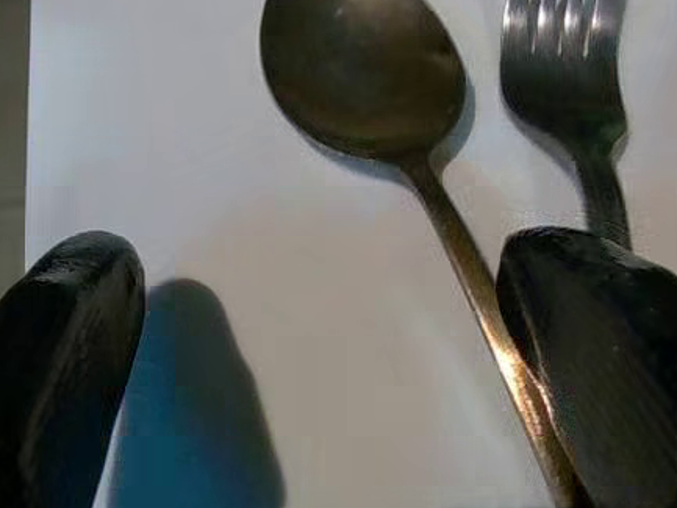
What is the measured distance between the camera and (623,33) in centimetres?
13.7

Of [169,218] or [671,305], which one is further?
[169,218]

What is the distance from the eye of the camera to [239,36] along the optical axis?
13.6cm

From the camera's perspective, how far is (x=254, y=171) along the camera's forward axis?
4.90 inches

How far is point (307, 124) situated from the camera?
124 millimetres

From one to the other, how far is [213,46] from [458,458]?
9.6 cm

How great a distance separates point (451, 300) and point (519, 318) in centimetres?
1.5

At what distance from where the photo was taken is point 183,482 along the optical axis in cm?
10.3

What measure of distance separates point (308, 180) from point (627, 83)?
0.067 metres

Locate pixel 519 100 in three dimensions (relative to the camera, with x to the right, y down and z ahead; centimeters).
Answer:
(3.5, -3.0, 12.7)

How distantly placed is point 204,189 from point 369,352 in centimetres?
4.5

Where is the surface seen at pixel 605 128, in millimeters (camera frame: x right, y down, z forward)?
(51, -24, 126)

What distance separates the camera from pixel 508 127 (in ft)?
0.426

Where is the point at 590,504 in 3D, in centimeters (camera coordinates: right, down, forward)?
(3.5, 3.5, 9.7)

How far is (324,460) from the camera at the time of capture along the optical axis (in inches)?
4.14

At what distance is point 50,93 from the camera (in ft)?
0.432

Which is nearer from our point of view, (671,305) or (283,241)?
(671,305)

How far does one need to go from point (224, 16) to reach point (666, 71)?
9.4cm

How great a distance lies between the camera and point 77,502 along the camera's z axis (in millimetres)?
74

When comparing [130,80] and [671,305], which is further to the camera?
[130,80]

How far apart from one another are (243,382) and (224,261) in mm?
23
